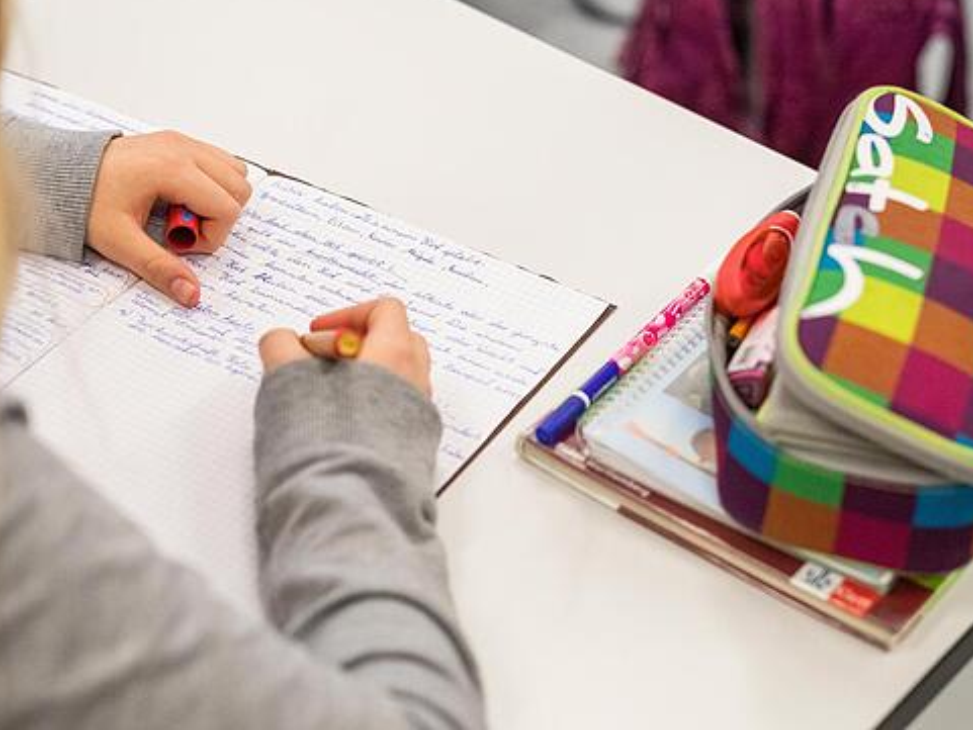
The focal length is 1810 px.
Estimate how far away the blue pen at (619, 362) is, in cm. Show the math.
Edge pixels: (538, 444), (705, 277)
Actual size parallel to the image plane ≈ 12.5 cm
Size in the image = √((705 - 538)² + (444 - 277)²) = 236 px
Depth = focal length × actual size / size in the image = 1810 × 12.5 / 236 = 95.9 cm
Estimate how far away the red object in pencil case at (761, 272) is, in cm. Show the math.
Edge pixels: (771, 213), (739, 320)
Actual size parallel to the image plane ≈ 5.7 cm
Size in the image = √((771 - 739)² + (320 - 213)²) = 112 px
Depth = focal length × actual size / size in the image = 1810 × 5.7 / 112 = 92.1 cm
